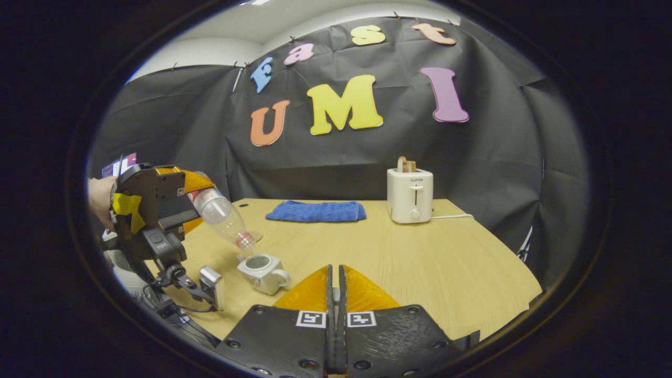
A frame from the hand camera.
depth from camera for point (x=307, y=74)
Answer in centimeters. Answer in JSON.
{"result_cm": 70.7}
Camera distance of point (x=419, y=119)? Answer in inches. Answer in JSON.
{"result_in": 21.0}
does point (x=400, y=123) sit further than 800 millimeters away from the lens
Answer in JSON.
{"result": false}
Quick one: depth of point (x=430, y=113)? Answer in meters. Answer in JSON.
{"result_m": 0.503}
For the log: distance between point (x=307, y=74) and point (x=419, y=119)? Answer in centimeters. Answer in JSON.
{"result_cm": 67.6}
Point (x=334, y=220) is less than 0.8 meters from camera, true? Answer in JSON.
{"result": true}
